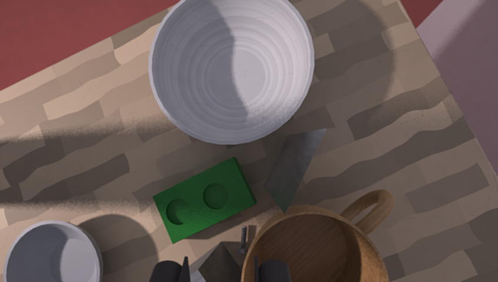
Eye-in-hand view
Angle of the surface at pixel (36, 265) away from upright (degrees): 43 degrees
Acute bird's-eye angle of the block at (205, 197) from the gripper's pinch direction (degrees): 25 degrees
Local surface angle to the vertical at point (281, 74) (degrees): 53 degrees
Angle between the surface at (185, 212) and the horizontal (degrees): 0 degrees
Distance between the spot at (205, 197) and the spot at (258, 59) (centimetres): 14 centimeters
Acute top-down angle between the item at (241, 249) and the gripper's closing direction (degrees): 84 degrees
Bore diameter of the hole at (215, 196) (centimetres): 2 centimeters
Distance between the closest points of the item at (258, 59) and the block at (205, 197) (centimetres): 2 centimeters
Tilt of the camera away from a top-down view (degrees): 8 degrees
